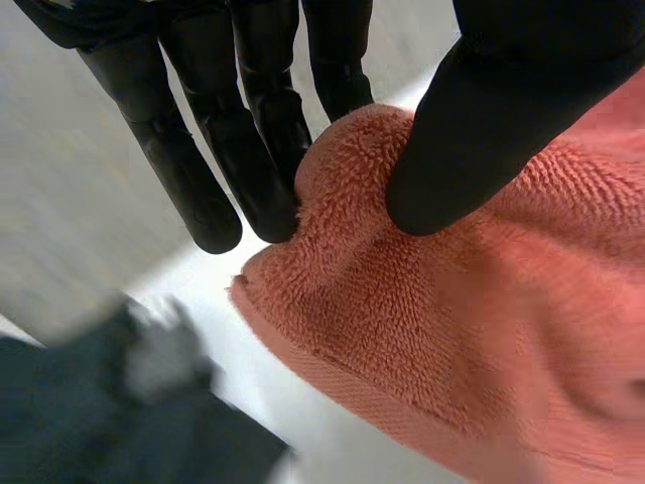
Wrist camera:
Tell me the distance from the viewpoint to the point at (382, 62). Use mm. 696 mm
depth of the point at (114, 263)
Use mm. 624 mm
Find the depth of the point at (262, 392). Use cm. 31.6 cm
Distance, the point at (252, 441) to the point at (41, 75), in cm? 53.9 cm
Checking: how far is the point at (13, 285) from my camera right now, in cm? 57.8 cm
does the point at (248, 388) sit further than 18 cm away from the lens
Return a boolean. true
